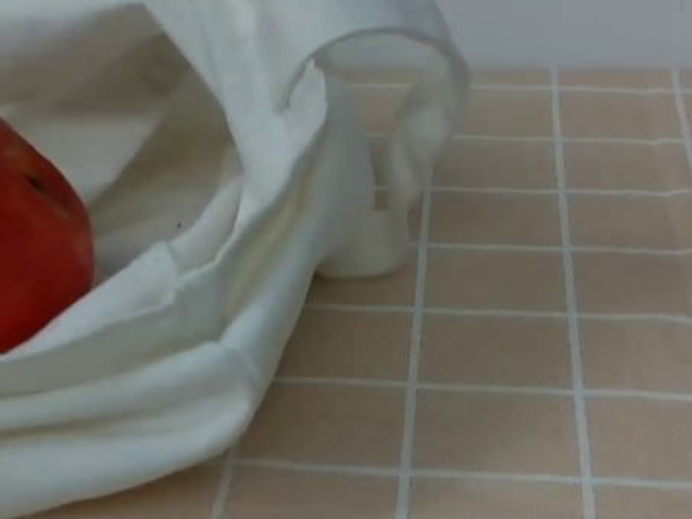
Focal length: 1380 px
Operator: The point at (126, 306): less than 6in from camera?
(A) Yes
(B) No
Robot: B
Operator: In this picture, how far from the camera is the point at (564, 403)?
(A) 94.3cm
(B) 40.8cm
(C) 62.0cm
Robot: B
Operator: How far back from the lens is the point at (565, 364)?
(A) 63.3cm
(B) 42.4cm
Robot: B
